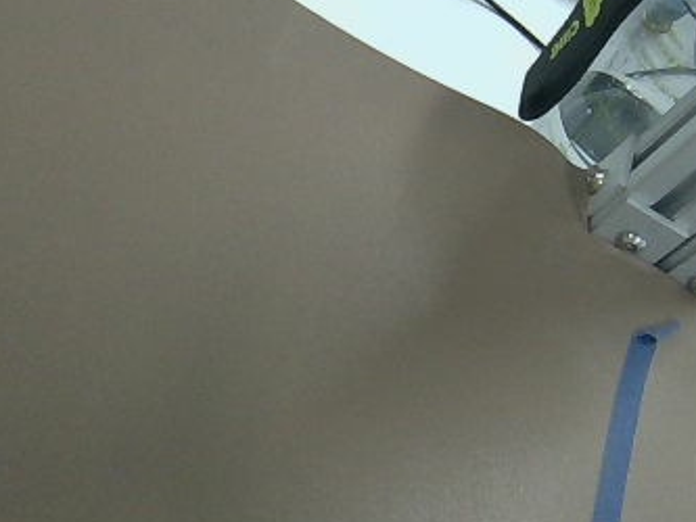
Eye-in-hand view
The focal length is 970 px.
Is the spot at pixel (120, 53) nearer than 50 cm to the camera or not?
A. No
B. Yes
Answer: B
Is the spot at pixel (61, 63) nearer than 10 cm to the camera or not?
A. No
B. Yes
Answer: A
Is the spot at pixel (57, 374) nearer than 11 cm to the camera or not?
A. Yes
B. No
Answer: B
Is the spot at pixel (310, 301) nearer than 66 cm to the camera or not?
A. Yes
B. No
Answer: A
